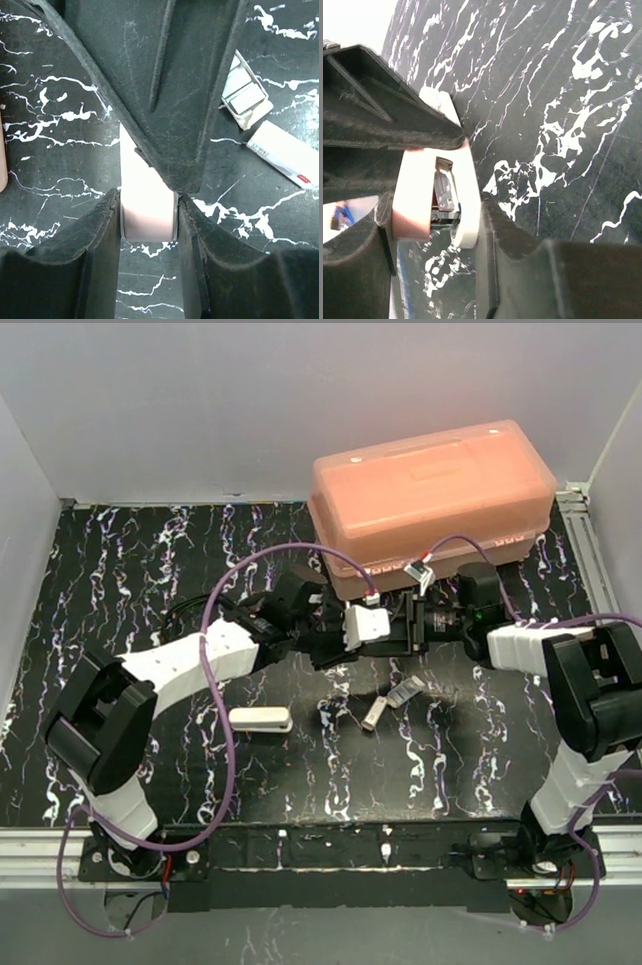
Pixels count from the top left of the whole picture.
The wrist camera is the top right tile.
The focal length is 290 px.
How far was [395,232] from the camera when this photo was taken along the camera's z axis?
0.386 ft

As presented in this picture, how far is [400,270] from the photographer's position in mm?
448

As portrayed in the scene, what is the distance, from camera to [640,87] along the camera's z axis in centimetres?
17.9

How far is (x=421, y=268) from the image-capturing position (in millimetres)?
389

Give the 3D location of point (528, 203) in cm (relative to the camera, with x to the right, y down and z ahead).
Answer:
(3.7, 3.7, 24.2)

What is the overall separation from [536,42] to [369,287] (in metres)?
0.24

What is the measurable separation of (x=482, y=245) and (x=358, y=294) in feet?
0.17

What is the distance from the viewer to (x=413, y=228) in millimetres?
113

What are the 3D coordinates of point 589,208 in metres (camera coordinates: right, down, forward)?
(0.070, 0.032, 0.197)

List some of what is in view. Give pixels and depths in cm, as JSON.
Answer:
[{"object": "stapler", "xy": [413, 192], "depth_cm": 12.1}]

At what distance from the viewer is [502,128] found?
280mm

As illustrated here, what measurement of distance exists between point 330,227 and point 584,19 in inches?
32.09

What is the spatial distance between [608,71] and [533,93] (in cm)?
6.7

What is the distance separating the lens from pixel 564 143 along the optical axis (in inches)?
8.60

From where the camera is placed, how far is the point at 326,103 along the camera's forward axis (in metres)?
0.13

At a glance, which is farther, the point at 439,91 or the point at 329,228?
the point at 329,228

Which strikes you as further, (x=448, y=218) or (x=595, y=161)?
(x=595, y=161)

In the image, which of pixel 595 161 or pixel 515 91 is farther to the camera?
pixel 515 91
